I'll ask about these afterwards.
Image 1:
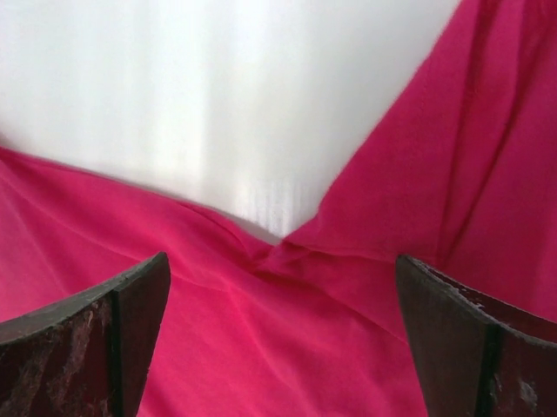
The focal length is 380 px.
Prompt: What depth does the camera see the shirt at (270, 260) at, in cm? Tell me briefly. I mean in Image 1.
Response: It's roughly 18.1 centimeters from the lens.

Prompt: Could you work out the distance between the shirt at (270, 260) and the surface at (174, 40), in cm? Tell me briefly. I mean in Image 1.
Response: Somewhere around 13.0 centimeters.

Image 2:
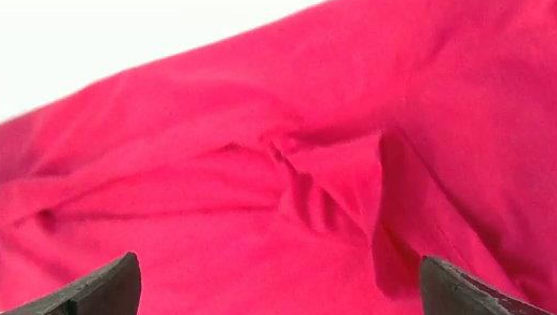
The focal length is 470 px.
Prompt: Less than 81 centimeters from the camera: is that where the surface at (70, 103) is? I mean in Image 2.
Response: Yep

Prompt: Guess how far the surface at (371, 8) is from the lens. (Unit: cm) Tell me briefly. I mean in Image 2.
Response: Around 26.9 centimeters.

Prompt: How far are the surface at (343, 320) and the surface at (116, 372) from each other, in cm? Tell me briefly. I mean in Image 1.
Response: I'd say 9.8 centimeters.

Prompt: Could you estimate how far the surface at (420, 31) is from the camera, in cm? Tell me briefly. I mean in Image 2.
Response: Roughly 25.2 centimeters from the viewpoint.

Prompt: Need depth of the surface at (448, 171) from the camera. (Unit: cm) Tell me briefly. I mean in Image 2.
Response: I'd estimate 24.1 centimeters.

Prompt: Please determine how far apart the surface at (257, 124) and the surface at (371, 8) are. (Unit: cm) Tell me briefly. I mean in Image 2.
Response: I get 9.6 centimeters.

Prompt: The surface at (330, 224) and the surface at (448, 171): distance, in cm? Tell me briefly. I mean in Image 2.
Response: They're about 7.5 centimeters apart.

